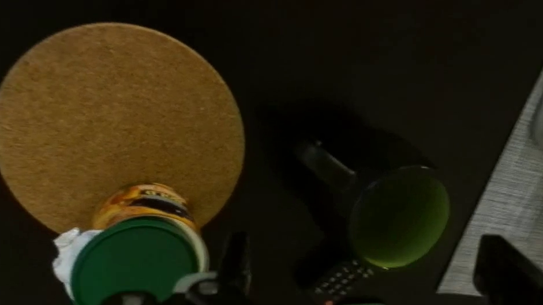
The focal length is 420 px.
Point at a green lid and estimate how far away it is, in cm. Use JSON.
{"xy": [137, 258], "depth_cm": 29.5}
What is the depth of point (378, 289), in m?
0.49
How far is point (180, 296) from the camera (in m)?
0.12
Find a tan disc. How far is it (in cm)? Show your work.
Pixel: (117, 118)
Edge pixels: (112, 23), (120, 187)
Apparent size = √((120 - 112)² + (187 - 23)²) = 164 px
Real size ≈ 12.2 cm
Distance = focal length · real size / apparent size = 420 · 12.2 / 164 = 31.2 cm
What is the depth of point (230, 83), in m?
0.34
